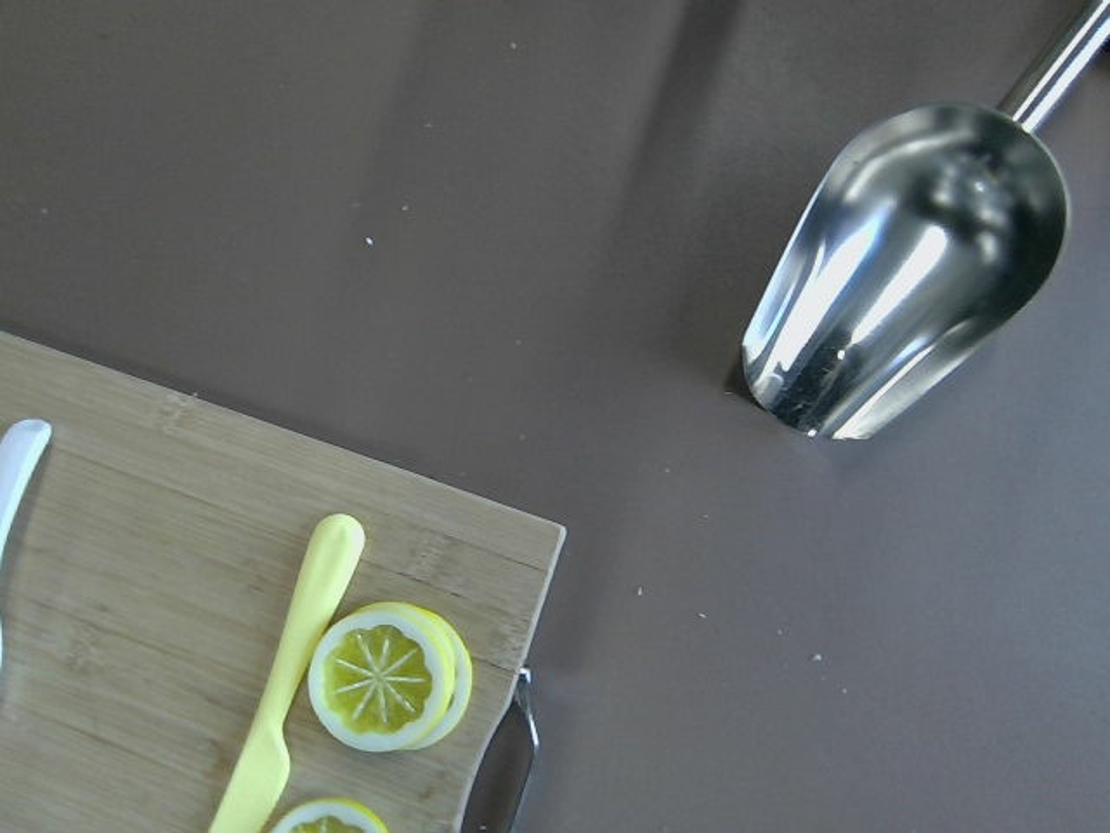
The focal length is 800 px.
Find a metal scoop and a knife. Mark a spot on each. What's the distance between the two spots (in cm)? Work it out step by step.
Metal scoop: pixel (902, 259), depth ~ 34.2 cm
Knife: pixel (287, 677), depth ~ 33.9 cm
Difference across the image ~ 31.6 cm
Depth difference = 34.2 - 33.9 = 0.3 cm
Distance = sqrt(difference across the image**2 + depth difference**2) = sqrt(31.6**2 + 0.3**2) = 31.6 cm
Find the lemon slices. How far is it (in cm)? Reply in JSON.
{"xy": [384, 674], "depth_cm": 33.3}
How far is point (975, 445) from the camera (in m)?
0.355
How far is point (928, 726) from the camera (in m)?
0.344
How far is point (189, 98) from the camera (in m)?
0.400
